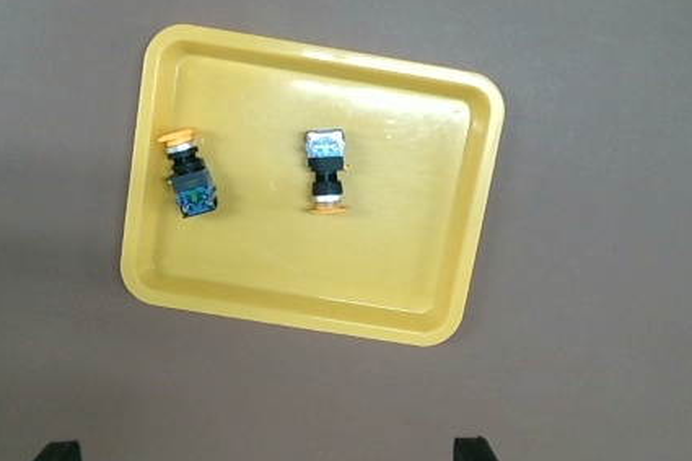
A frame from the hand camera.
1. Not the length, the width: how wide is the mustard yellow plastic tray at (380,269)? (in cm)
It's about 33.1 centimetres across.
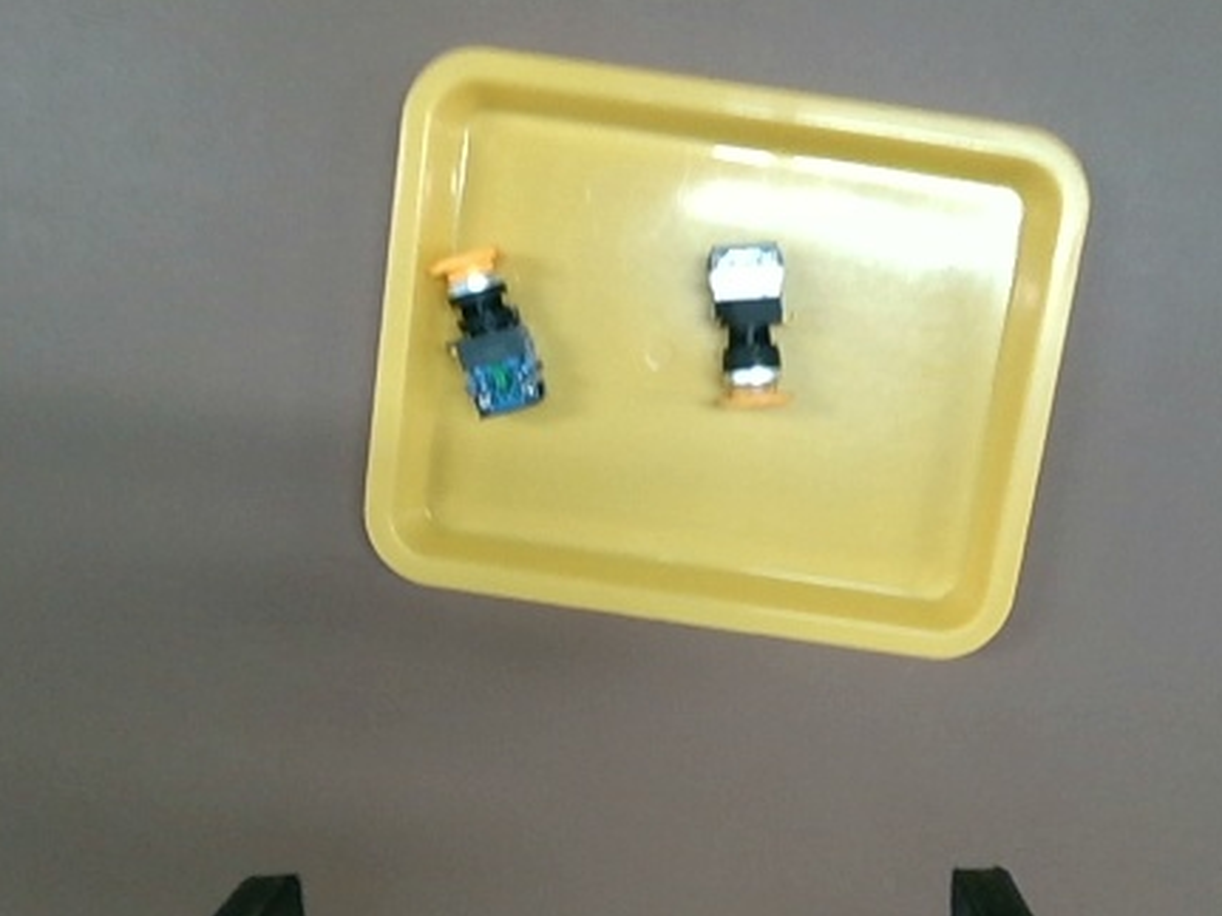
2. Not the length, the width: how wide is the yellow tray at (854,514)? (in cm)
It's about 32.8 centimetres across.
